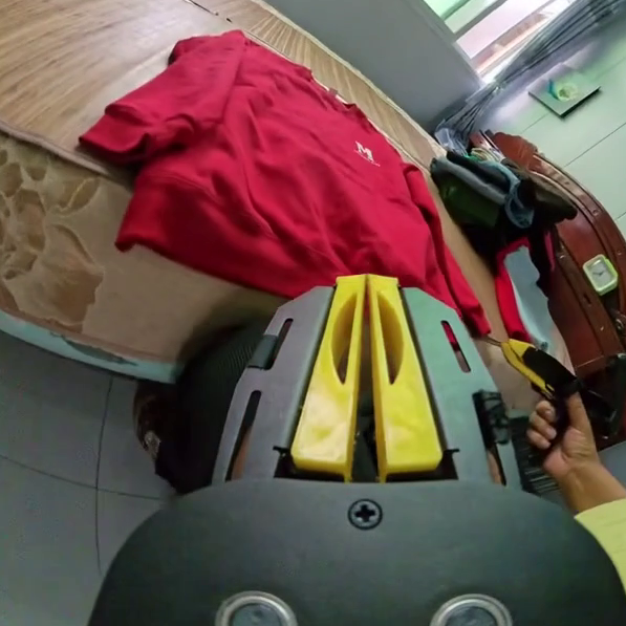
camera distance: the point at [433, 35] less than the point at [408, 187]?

no

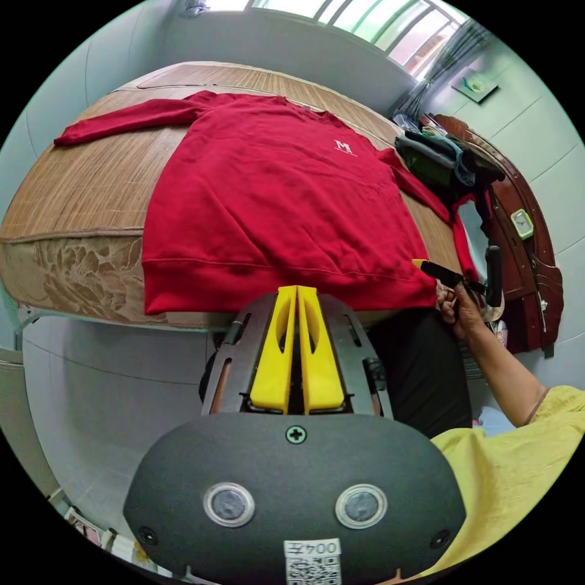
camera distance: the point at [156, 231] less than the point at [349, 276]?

yes

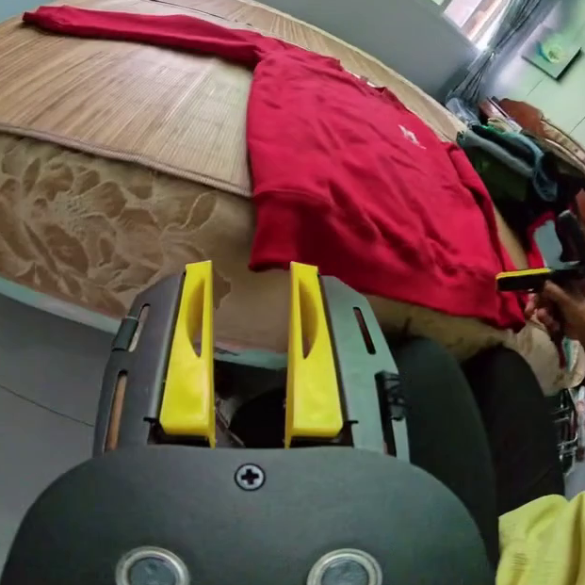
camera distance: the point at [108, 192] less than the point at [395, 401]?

no

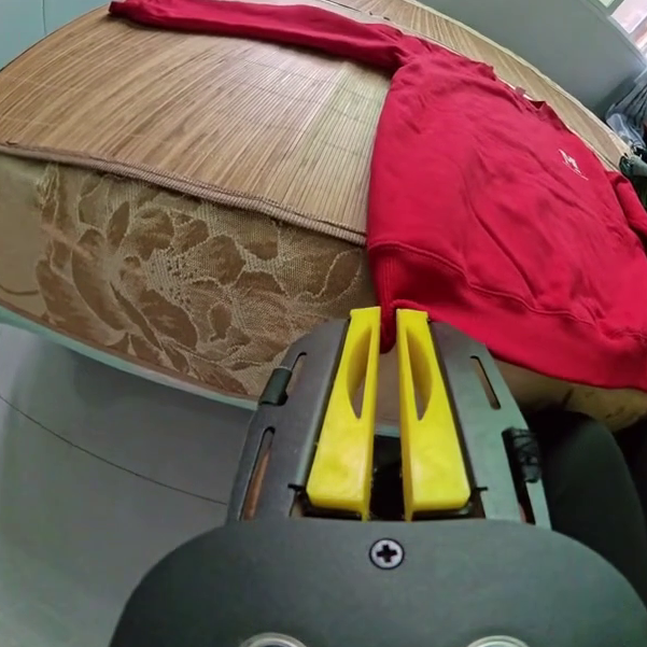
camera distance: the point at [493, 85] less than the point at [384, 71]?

no

